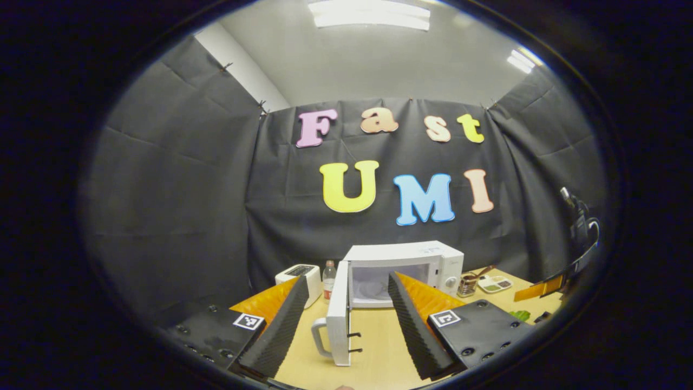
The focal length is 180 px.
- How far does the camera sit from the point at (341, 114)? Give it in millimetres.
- 1182 millimetres
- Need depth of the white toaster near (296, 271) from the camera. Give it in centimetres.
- 67.6 centimetres
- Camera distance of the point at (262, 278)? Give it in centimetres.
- 96.0 centimetres
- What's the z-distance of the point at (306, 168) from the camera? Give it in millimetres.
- 1073 millimetres
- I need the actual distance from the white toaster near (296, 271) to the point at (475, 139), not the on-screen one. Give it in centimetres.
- 152.8 centimetres
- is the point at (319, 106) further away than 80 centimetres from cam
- Yes
